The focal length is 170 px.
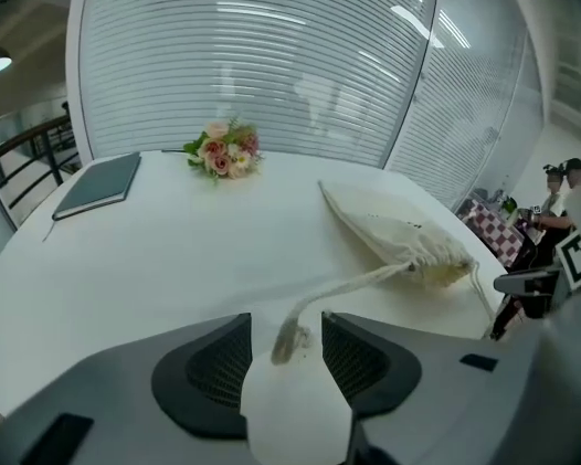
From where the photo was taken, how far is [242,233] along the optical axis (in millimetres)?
202

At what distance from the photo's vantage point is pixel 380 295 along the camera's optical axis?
17.0cm

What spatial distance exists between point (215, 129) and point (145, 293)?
10.29 inches

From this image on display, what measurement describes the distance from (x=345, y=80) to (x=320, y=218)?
0.478m

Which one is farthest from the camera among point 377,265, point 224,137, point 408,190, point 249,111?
point 408,190

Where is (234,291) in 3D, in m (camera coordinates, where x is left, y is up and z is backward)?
(0.052, -0.055, -0.146)

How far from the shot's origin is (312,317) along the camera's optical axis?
0.465 ft

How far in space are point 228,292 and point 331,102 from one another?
0.575 meters

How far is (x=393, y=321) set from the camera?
150mm

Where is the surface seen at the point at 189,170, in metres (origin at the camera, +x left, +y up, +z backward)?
(0.208, 0.128, -0.299)

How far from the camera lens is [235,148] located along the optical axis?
26.1 cm

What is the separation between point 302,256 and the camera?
0.193 m

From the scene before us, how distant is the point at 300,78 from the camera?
367 millimetres

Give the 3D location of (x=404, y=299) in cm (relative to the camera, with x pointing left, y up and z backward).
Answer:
(-13.8, -8.1, -17.0)

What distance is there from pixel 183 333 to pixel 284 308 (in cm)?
9.4

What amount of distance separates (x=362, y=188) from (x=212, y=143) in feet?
1.164

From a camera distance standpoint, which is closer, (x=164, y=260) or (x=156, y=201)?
(x=164, y=260)

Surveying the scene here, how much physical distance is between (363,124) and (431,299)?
22.87 inches

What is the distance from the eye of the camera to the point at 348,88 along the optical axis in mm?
410

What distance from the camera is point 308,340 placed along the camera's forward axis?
0.132m

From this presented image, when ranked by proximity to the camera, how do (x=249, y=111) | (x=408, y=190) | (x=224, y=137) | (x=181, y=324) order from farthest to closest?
(x=408, y=190) > (x=249, y=111) > (x=224, y=137) > (x=181, y=324)

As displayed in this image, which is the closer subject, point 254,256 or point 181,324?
point 181,324

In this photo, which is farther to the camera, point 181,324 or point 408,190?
point 408,190
